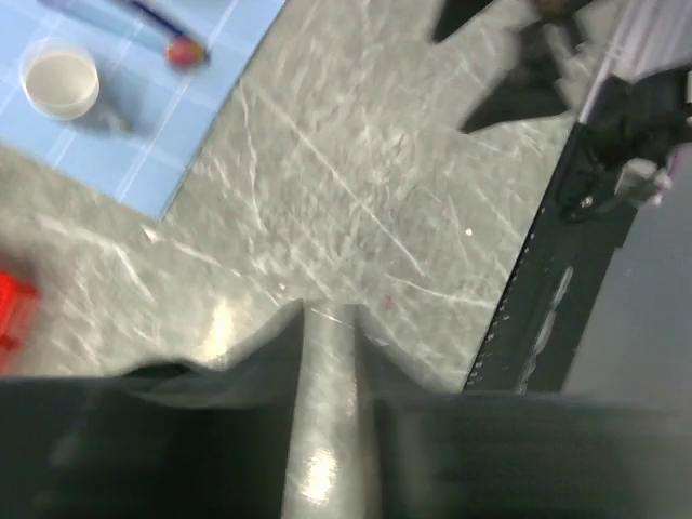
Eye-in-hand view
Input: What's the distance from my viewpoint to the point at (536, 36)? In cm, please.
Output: Roughly 22.9 centimetres.
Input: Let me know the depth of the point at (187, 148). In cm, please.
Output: I'd estimate 50.1 centimetres.
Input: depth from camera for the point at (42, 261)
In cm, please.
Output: 47.4 centimetres.
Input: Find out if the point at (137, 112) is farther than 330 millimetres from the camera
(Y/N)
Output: Y
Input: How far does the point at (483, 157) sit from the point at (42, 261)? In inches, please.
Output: approx 21.5 inches
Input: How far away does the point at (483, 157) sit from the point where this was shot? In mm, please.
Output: That's 549 millimetres.
